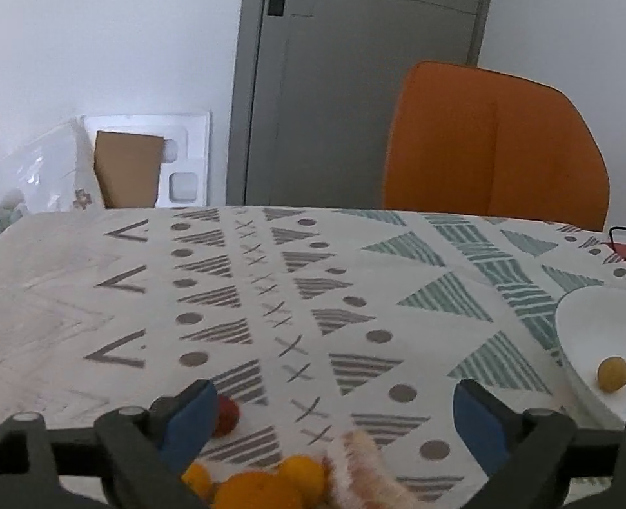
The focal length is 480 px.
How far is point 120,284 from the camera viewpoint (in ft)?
1.172

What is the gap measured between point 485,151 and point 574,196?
0.638 feet

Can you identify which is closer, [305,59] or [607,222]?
[607,222]

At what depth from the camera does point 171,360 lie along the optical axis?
29.0 centimetres

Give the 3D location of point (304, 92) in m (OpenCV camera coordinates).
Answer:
(-0.033, -0.562, 1.613)

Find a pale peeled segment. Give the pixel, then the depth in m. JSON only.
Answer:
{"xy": [365, 466], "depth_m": 0.225}

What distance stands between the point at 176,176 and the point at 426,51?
100.3 cm

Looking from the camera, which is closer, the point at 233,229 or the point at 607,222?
the point at 233,229

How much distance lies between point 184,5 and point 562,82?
1203 mm

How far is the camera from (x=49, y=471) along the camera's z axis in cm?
7.0

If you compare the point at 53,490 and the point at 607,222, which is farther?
the point at 607,222

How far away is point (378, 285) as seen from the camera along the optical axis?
39.4 centimetres

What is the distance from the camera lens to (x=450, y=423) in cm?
27.2

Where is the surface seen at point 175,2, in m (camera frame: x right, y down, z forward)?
(-0.455, -0.822, 1.379)

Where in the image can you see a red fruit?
(227,413)

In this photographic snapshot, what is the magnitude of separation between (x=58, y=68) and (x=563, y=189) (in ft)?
5.045

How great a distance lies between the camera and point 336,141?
172.1 cm

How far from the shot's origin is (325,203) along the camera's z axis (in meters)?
1.827

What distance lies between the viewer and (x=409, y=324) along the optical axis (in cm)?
34.9
